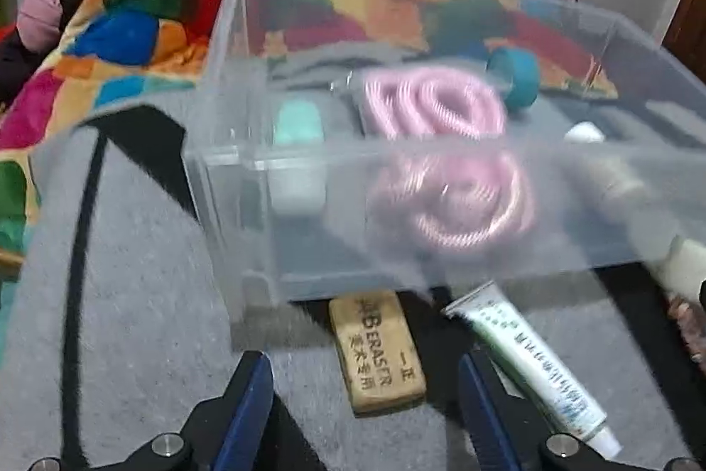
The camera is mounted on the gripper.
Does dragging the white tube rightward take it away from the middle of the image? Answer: yes
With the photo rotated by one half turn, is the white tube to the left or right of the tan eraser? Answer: left
